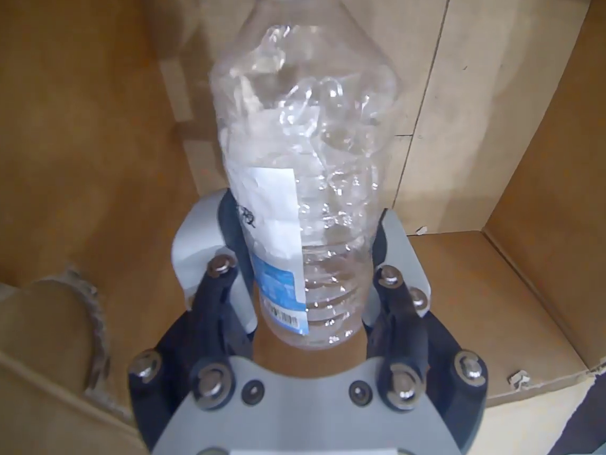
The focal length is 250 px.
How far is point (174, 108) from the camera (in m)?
0.173
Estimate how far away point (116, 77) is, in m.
0.117
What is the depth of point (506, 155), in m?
0.222
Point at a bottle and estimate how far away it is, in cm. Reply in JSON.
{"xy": [305, 94], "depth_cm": 6.7}
